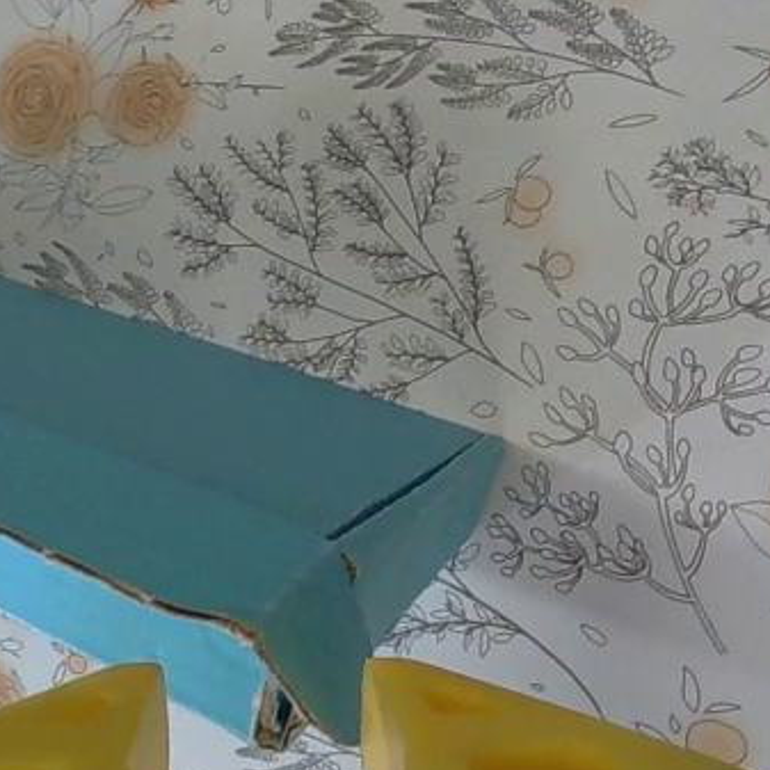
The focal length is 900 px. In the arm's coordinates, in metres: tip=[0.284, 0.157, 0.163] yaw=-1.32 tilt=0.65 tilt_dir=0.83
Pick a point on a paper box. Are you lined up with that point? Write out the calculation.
Paper box: pixel (179, 501)
Spot straight below the gripper: (317, 664)
Offset right in the picture: about -0.022 m
Offset up in the picture: about 0.019 m
Picture right, in the arm's axes = (cos(yaw), sin(yaw)) = (cos(-1.32), sin(-1.32)) = (0.248, -0.969)
Picture up, in the arm's axes = (-sin(yaw), cos(yaw)) = (0.969, 0.248)
Move = offset right * picture right + offset up * picture up = -0.022 * (0.248, -0.969) + 0.019 * (0.969, 0.248) = (0.013, 0.026) m
New position = tip + move = (0.284, 0.157) + (0.013, 0.026) = (0.297, 0.183) m
Length of the move = sqrt(0.013^2 + 0.026^2) = 0.029 m
Lined up (within 0.02 m)? 0.029 >= 0.02, so no
